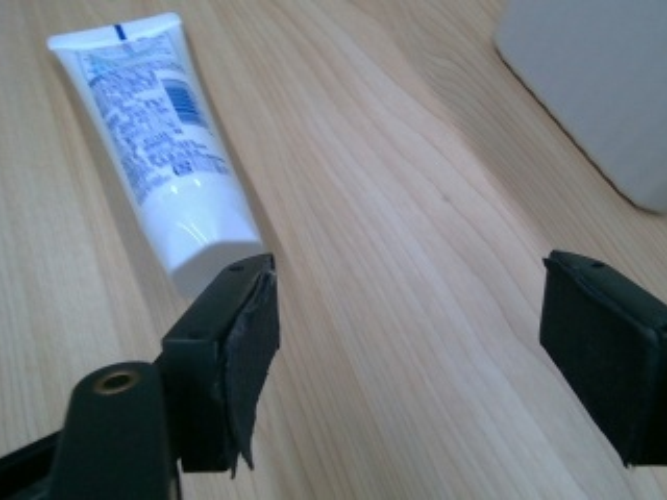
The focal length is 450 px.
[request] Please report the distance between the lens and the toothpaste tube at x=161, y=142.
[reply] Approximately 0.186 m.
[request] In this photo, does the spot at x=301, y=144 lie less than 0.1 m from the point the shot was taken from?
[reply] Nope.
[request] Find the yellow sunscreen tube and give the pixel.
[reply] No yellow sunscreen tube visible.
